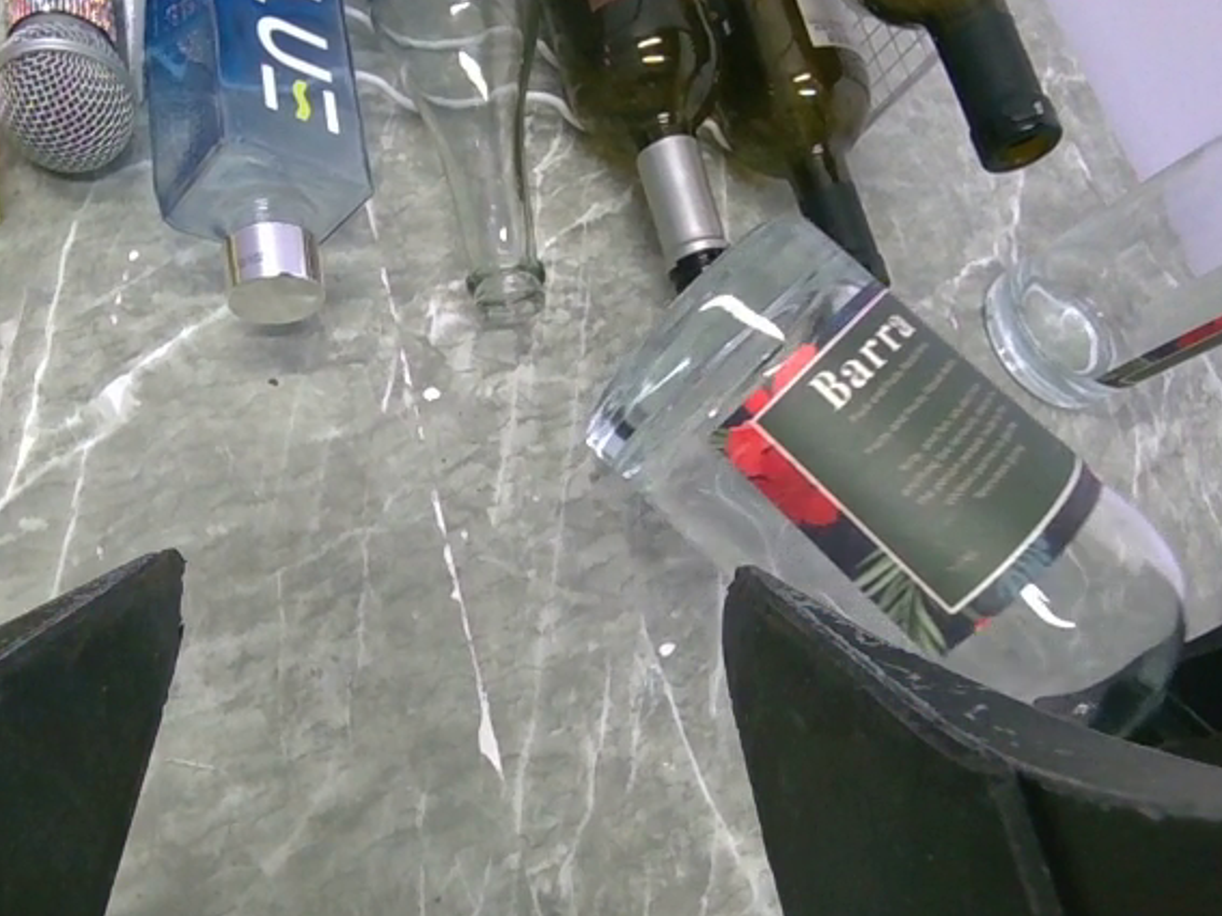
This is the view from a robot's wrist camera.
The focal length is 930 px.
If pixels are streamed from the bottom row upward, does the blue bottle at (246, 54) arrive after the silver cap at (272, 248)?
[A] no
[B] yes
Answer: [B] yes
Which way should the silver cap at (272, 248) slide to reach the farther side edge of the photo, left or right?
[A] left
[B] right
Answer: [B] right
